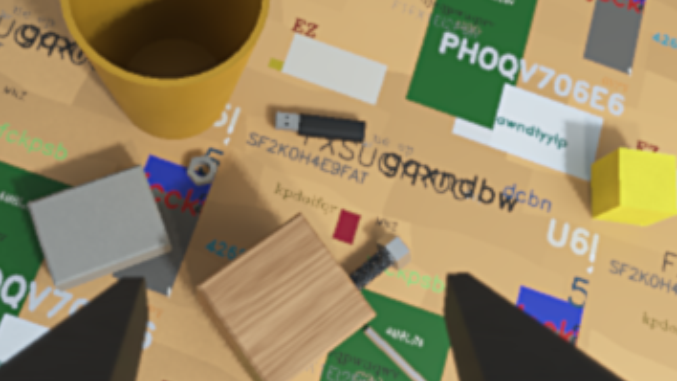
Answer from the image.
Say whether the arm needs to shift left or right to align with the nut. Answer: My answer: left.
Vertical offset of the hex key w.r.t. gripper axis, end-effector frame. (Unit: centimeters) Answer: Around 19.7 cm down, I think.
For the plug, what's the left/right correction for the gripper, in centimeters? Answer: It's 1.4 cm right.
